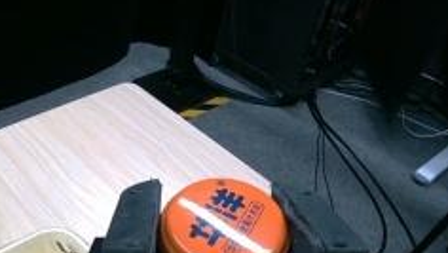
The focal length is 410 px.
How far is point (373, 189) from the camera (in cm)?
157.1
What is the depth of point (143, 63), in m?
1.91
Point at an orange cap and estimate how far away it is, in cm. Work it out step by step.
Pixel: (223, 221)
Edge pixels: (162, 247), (287, 247)
Size in the image = 287 - 162 = 125 px
Actual size ~ 2.6 cm
Depth = focal length * actual size / size in the image = 410 * 2.6 / 125 = 8.5 cm
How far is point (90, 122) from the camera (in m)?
0.68
